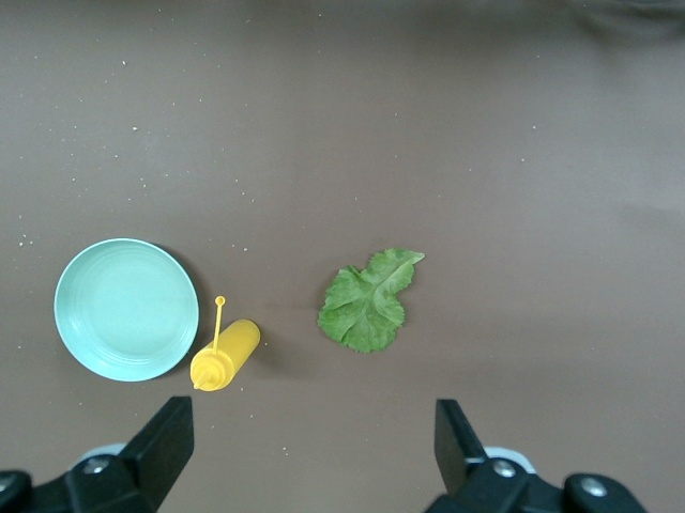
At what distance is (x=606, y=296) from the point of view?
1.897 ft

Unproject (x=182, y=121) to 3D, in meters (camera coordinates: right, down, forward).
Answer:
(-0.222, -0.187, 0.562)

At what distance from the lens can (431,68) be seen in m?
0.554

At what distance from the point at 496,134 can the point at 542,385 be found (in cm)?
36.1

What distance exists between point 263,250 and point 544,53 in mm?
464

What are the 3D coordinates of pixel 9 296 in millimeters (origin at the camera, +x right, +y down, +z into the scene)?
(-480, 55, 586)

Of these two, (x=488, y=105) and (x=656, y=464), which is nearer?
(x=488, y=105)

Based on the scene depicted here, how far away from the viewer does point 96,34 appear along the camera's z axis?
0.553 meters

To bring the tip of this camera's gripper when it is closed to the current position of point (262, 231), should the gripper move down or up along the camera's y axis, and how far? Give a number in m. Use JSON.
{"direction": "up", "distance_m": 0.097}

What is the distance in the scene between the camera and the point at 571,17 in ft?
1.798

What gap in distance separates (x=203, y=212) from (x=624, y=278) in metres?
0.595

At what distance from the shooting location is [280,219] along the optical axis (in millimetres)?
573

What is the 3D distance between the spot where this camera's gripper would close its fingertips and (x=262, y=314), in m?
0.434

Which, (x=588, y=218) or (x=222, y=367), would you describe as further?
(x=588, y=218)

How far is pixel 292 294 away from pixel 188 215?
18.1 cm

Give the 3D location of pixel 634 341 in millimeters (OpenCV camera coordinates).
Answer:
(411, 118, 583)

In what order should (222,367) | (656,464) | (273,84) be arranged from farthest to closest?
(656,464) → (273,84) → (222,367)

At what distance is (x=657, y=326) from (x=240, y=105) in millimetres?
660

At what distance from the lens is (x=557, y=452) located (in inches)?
23.49

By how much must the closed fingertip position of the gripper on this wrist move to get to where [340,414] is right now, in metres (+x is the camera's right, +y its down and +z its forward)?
(0.005, 0.165, 0.432)

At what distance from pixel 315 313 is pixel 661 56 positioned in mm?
585

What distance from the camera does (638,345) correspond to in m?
0.583

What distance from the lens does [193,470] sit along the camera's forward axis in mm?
606

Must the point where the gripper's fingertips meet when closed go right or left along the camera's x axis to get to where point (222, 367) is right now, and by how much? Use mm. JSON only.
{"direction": "left", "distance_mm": 119}

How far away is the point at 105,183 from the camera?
1.871 ft

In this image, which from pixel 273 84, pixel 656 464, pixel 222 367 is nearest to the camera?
pixel 222 367

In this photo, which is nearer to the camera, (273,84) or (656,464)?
(273,84)
